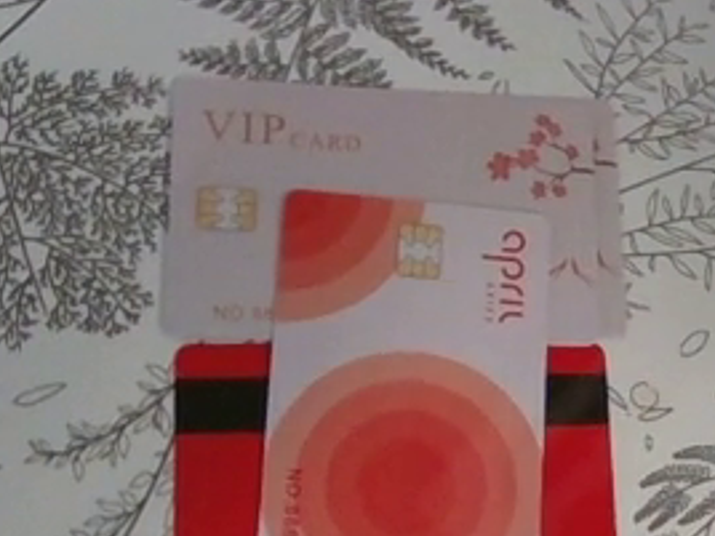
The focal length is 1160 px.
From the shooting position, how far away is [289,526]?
0.225 metres

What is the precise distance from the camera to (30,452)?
0.229 metres

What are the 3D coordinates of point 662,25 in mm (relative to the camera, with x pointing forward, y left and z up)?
(261, -69, 55)

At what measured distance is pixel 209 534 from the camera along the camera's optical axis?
0.225 meters

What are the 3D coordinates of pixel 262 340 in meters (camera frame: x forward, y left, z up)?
(0.236, 0.017, -0.014)

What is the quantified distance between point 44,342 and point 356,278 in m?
0.059

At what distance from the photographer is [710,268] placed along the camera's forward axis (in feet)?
0.802

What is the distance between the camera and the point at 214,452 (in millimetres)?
229

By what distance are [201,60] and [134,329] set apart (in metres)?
0.058

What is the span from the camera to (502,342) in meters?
0.235

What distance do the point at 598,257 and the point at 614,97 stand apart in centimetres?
3.8

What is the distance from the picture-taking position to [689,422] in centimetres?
23.4

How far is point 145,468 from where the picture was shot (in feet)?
0.752

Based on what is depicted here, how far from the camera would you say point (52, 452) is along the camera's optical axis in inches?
9.04

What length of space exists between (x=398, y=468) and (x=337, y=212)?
0.053m

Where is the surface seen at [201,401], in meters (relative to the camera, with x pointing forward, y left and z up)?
(0.232, 0.029, -0.026)
